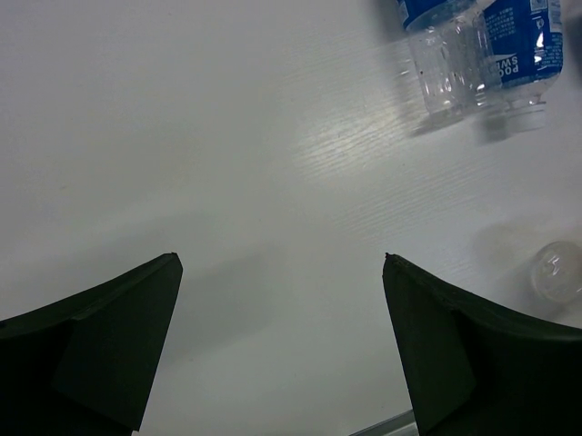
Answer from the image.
### If the robot's rightward approach in the camera view was meant to end in line with the labelled bottle seen at x=451, y=50, which error did it make, overshot or stopped short?
stopped short

### Taking rightward in the camera view as positive, is the sideways position of the labelled bottle seen at x=451, y=50 minus that of the gripper negative or positive?
positive

